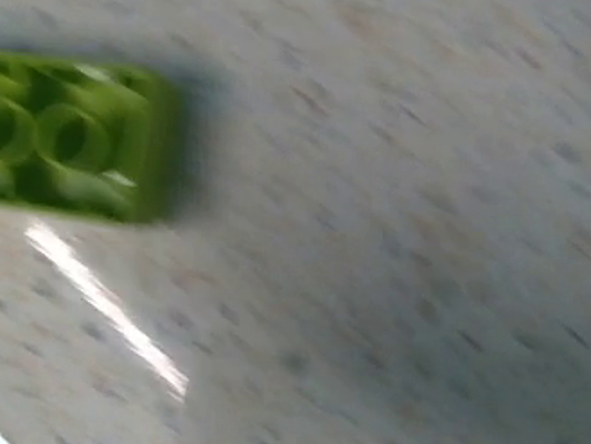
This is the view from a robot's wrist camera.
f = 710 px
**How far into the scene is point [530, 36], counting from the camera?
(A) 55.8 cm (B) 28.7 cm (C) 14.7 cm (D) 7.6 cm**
C

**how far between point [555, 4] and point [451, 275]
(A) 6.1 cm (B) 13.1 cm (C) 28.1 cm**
A

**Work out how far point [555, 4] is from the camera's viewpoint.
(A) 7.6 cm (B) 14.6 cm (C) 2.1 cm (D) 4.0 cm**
B

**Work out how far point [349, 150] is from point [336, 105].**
1.0 cm

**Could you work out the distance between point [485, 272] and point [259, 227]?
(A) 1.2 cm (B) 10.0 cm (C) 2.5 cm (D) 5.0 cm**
D

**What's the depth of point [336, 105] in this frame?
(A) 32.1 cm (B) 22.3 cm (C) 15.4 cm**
C

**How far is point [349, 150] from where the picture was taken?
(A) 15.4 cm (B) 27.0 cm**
A

